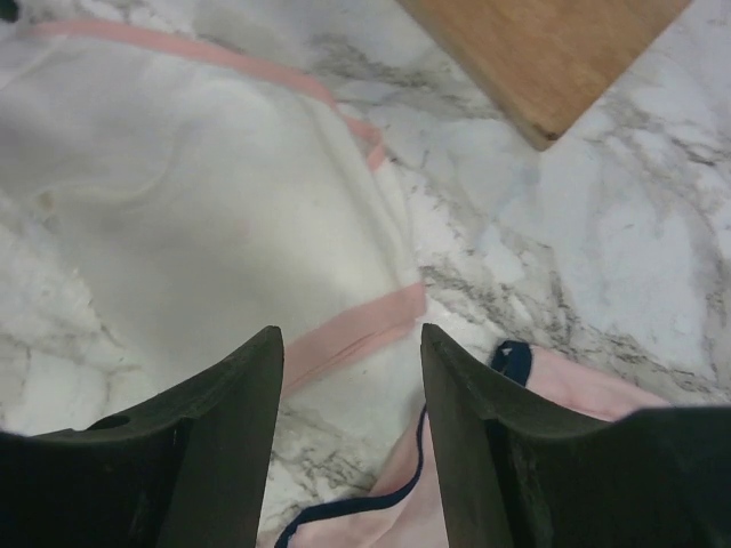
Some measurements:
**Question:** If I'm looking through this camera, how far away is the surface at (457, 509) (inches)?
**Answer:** Roughly 3.5 in.

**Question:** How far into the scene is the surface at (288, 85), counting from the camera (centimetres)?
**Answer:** Depth: 23.4 cm.

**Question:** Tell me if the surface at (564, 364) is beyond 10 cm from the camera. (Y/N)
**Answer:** Y

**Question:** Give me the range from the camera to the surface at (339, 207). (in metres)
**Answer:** The surface at (339, 207) sits about 0.237 m away.

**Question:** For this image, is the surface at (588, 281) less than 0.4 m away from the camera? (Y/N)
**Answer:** Y

